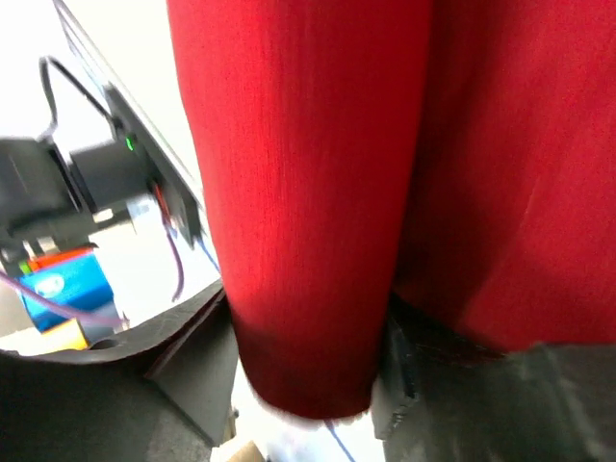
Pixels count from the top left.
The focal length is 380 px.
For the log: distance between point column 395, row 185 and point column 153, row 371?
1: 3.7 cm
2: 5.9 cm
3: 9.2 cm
2
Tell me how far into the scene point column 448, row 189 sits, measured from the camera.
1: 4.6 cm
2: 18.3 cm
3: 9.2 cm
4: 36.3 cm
3
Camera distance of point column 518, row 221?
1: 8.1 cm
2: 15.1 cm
1
